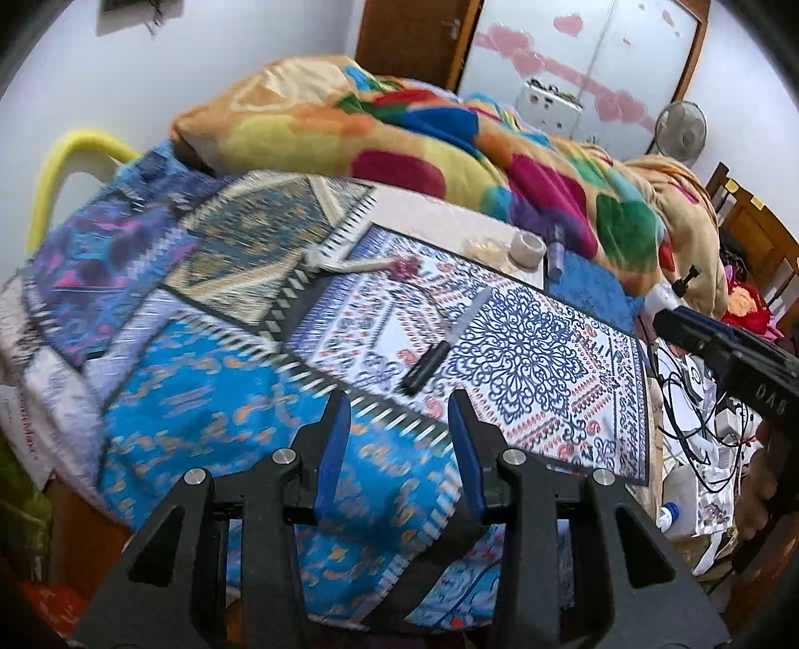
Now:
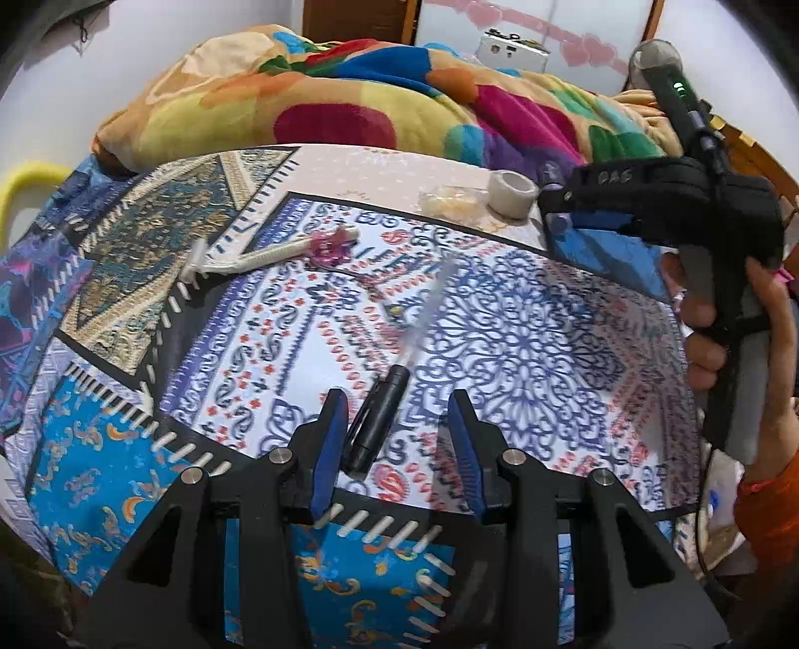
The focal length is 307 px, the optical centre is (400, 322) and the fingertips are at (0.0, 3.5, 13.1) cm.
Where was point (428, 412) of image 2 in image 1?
[459, 371]
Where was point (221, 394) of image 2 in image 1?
[330, 345]
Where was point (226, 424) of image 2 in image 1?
[334, 362]
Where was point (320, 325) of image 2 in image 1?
[397, 313]
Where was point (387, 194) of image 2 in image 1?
[440, 236]
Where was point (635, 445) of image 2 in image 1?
[590, 421]
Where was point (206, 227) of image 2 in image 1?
[310, 235]
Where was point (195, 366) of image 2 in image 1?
[310, 325]
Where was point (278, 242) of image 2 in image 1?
[368, 257]
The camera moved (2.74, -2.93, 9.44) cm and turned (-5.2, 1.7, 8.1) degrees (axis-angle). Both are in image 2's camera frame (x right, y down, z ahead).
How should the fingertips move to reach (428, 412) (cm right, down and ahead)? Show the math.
In image 1: (459, 371)
Lens distortion: small
With the camera's turn undone = (459, 371) rotated by (5.2, -1.7, -8.1) degrees = (453, 335)
Shift in y = 335 - 412 = -77 px
Pixels from centre = 335 - 322 = 13 px
Depth = (focal length * move down - pixels from centre * move ahead) / shift = (307 * (-2.93) - 13 * 9.44) / (-77) = (-899.51 - 122.72) / (-77) = -1022.23 / (-77) = 13.3 cm
Right of the camera = (x - centre x) * depth / focal length = (428 - 400) * 13.3 / 307 = 1.2 cm
Down from the camera = (y - centre y) * depth / focal length = (412 - 322) * 13.3 / 307 = 3.9 cm
From the fingertips = (right, down, depth) - fingertips = (1.2, 3.9, 13.3) - (0.0, 3.5, 13.1) = (1.2, 0.4, 0.2) cm
Between the fingers? yes
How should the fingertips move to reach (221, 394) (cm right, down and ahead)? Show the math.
In image 1: (330, 345)
Lens distortion: too large to triangulate
Estimated depth: about 11.9 cm
Right of the camera: about -8.1 cm
Down from the camera: about 3.3 cm
From the fingertips = (right, down, depth) - fingertips = (-8.1, 3.3, 11.9) - (0.0, 3.5, 13.1) = (-8.1, -0.2, -1.2) cm
Between the fingers? no
